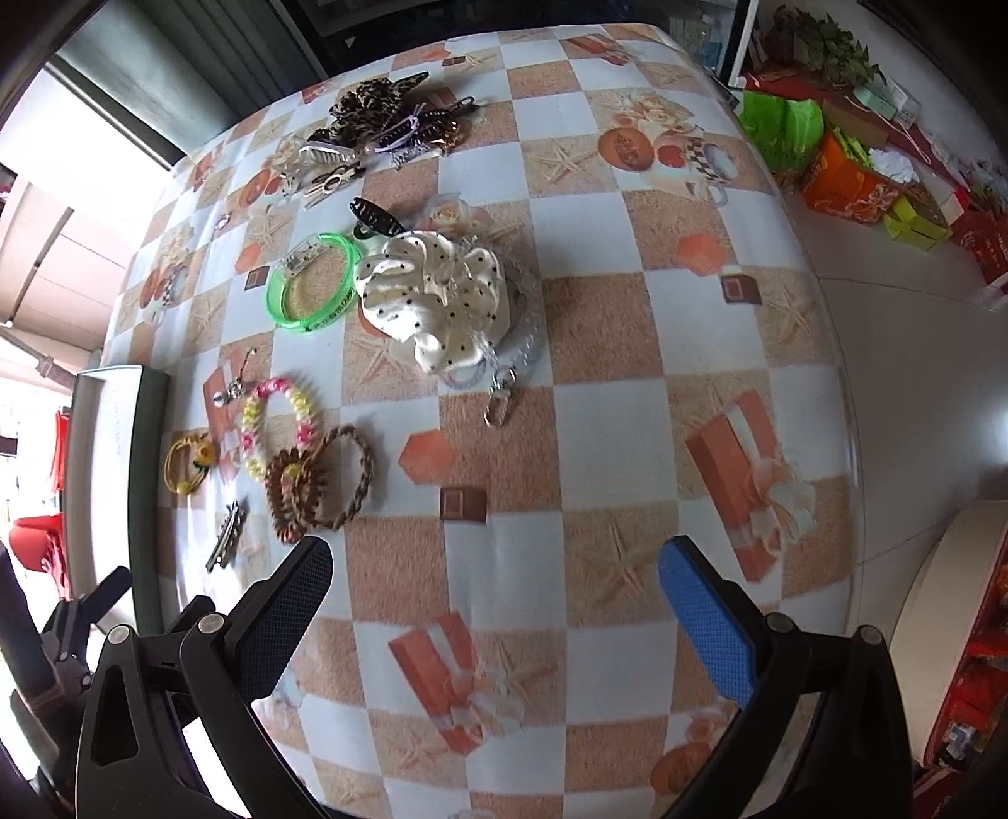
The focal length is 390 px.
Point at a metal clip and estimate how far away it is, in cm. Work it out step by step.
Pixel: (505, 377)
Endpoints: (492, 426), (507, 367)
Size in the image = sqrt((507 - 492)^2 + (426 - 367)^2) = 61 px
Actual size: about 3.4 cm
Distance from the camera = focal length * actual size / size in the image = 390 * 3.4 / 61 = 21.7 cm
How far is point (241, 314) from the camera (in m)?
0.257
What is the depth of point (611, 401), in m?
0.202
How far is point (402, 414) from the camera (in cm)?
22.1
